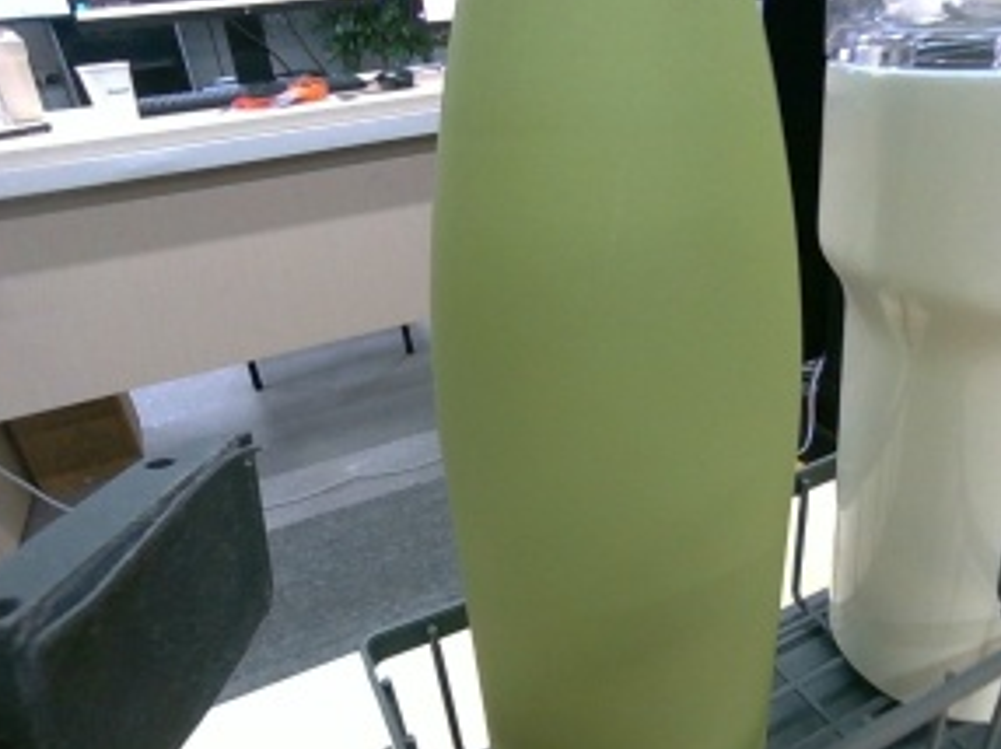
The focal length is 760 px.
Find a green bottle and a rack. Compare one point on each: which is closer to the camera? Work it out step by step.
Green bottle: at (614, 383), depth: about 10.8 cm
Rack: at (883, 722), depth: about 17.6 cm
Depths: 10.8 < 17.6
Closer: green bottle
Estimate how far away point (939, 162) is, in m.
0.158
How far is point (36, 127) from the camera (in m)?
1.234
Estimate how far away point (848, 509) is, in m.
0.232
